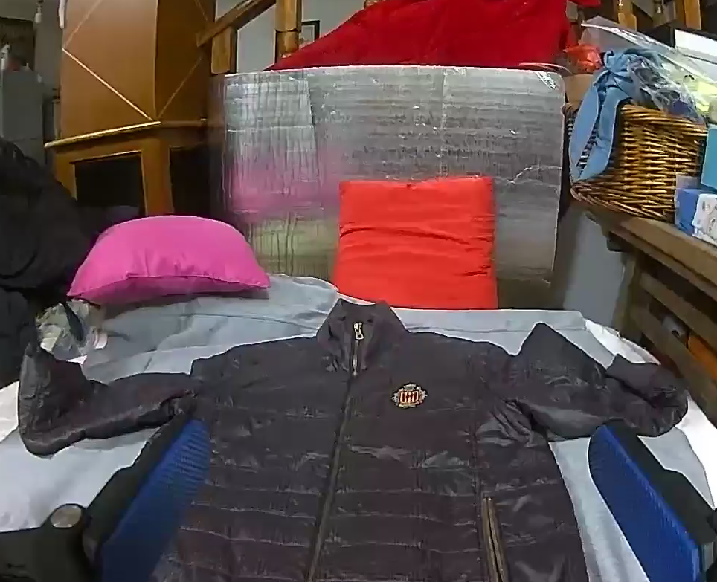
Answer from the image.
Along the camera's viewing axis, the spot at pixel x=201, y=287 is 86 centimeters out.
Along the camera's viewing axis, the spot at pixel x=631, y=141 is 72 centimeters out.
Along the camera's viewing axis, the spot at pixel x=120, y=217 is 112 centimeters out.
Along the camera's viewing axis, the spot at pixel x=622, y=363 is 63 centimeters out.
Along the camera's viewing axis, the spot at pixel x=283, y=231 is 135 centimeters out.
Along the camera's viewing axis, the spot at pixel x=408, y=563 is 36 centimeters out.
